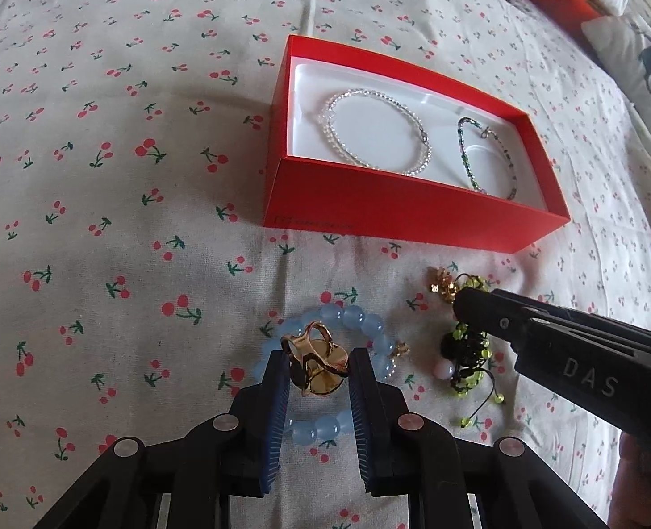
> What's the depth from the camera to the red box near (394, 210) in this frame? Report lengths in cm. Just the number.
16
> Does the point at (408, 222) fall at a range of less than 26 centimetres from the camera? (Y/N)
Y
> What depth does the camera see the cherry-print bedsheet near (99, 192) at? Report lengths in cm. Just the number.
14
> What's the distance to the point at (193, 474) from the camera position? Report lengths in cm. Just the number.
6
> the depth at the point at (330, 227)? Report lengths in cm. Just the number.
17
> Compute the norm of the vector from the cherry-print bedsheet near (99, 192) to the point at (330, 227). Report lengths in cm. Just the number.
13
